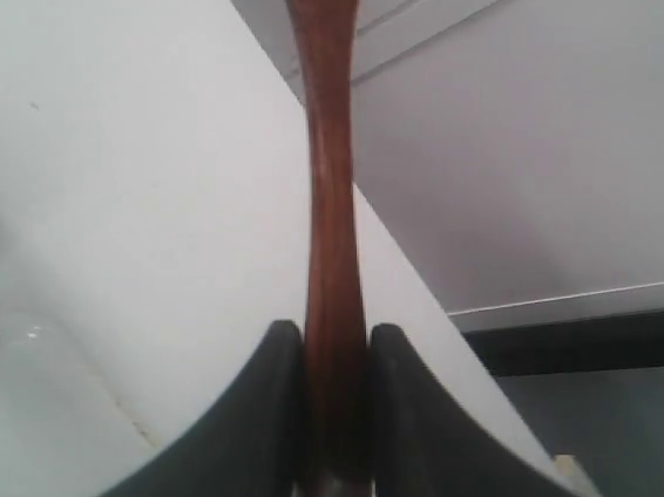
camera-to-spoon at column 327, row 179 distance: 107 millimeters
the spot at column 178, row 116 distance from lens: 479 millimeters
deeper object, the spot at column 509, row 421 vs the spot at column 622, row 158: The spot at column 622, row 158
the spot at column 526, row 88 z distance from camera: 803 millimeters
